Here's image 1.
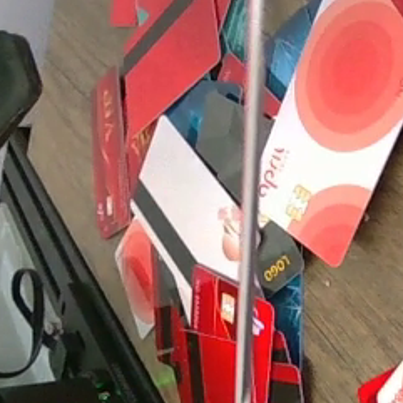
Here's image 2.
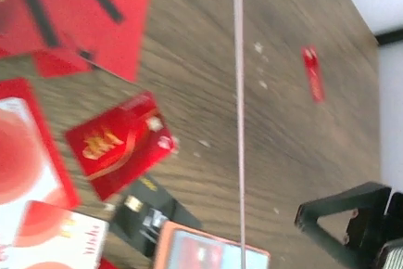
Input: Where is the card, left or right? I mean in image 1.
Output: Right.
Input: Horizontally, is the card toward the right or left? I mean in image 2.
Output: Left.
